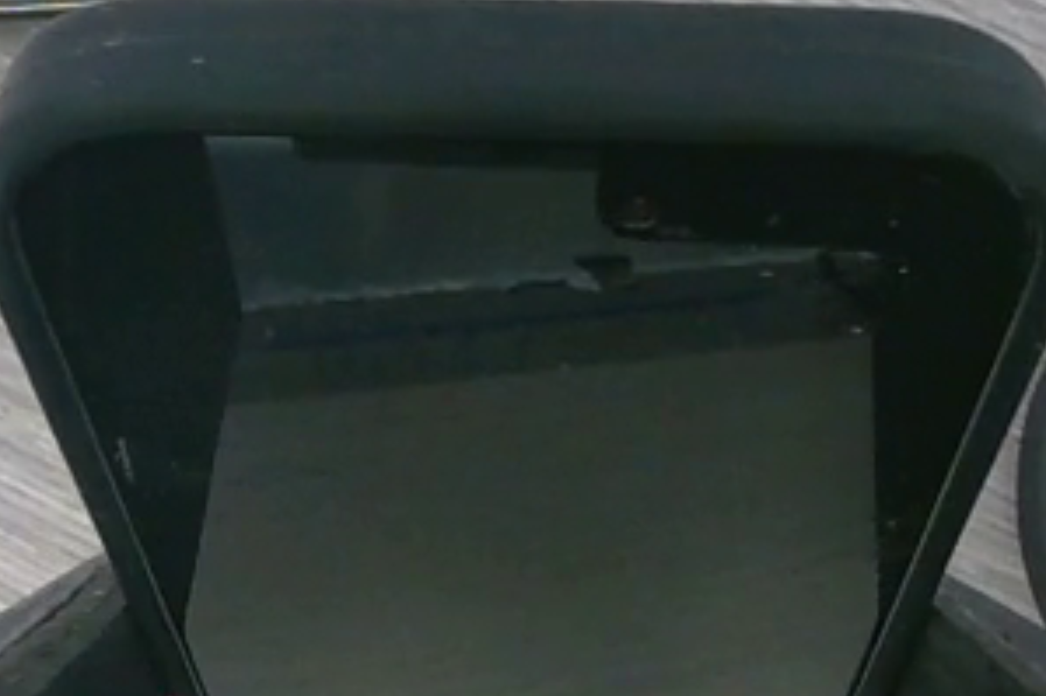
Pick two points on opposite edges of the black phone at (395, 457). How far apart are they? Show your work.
Physical span ≈ 7.4 cm
Opposite edges: (63, 451), (983, 468)
Span in pixels = √((983 − 63)² + (468 − 451)²) = 920 px
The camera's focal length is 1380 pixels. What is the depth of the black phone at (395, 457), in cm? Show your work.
Distance from the camera = focal length × physical span / span in pixels = 1380 × 7.4 / 920 = 11.1 cm
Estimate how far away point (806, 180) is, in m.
0.086
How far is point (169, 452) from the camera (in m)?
0.111
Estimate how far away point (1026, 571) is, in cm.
26.1
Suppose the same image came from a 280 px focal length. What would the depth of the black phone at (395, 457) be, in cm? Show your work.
Distance from the camera = focal length × physical span / span in pixels = 280 × 7.4 / 920 = 2.3 cm
